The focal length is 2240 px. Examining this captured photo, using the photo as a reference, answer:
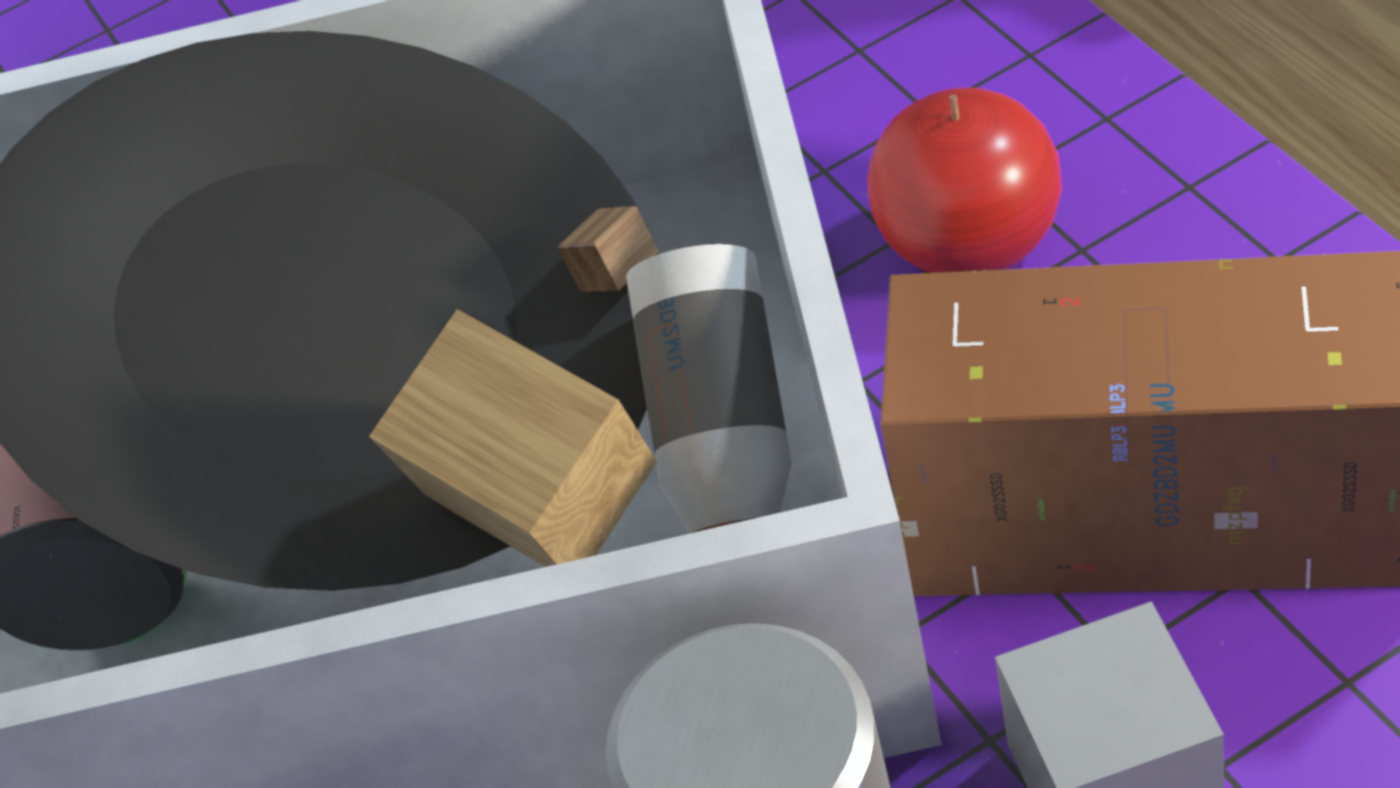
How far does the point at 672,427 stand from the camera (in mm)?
707

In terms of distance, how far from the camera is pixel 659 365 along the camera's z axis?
71.3cm

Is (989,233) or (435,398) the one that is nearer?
(435,398)

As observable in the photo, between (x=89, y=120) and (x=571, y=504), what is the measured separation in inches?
9.51

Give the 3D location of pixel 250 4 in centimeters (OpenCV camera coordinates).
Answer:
(-20.8, -18.1, 104.0)

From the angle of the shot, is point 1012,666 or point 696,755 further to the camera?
point 1012,666

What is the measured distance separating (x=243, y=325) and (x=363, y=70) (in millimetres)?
115

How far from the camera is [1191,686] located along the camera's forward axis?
0.659 metres

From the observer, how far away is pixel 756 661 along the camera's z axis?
62.0 cm

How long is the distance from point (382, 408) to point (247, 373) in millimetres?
46

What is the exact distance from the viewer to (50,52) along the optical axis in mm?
1044

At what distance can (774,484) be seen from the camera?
70.7 centimetres

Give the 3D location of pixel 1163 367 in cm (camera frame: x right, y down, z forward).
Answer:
(14.1, -0.8, 68.3)

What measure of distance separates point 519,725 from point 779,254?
261 millimetres

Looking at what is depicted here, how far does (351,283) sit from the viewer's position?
0.763 m

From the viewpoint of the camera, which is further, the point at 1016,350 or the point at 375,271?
the point at 375,271

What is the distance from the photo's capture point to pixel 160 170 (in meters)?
0.772
